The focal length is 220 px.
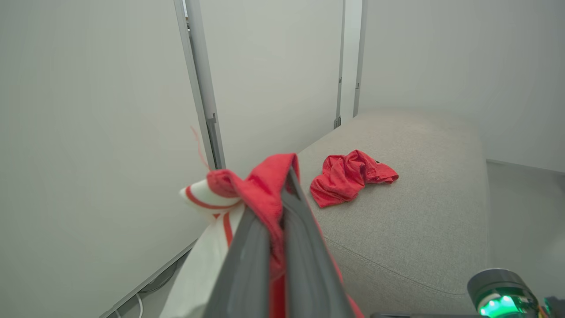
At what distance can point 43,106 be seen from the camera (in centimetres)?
39.6

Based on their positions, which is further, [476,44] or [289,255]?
[476,44]

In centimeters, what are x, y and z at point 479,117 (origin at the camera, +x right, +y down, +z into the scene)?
(108.3, -18.8, 115.4)

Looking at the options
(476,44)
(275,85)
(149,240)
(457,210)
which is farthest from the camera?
(476,44)

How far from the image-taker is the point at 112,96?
0.490 metres

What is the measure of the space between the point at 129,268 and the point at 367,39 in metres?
1.535

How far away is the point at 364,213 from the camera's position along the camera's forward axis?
1.479 feet

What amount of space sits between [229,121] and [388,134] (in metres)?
0.591

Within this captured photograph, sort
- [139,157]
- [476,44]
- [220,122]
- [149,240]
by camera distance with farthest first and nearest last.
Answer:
[476,44]
[220,122]
[149,240]
[139,157]

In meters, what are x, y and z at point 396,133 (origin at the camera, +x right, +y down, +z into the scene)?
(0.429, -0.069, 0.809)

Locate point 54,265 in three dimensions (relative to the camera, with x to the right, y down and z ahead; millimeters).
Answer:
(-513, 257, 453)

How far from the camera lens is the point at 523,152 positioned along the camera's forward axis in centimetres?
111.2

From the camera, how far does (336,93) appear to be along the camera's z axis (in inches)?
58.98

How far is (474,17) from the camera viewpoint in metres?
0.999

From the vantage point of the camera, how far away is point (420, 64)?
3.899ft

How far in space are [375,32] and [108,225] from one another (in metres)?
1.499

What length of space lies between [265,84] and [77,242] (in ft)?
2.516

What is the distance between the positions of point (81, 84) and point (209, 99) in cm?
32.6

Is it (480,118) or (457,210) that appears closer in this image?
(457,210)

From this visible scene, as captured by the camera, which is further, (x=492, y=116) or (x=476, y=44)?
(x=492, y=116)

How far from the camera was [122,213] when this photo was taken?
21.95 inches

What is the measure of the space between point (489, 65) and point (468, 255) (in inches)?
46.01

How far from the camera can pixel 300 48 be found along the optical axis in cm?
104.6
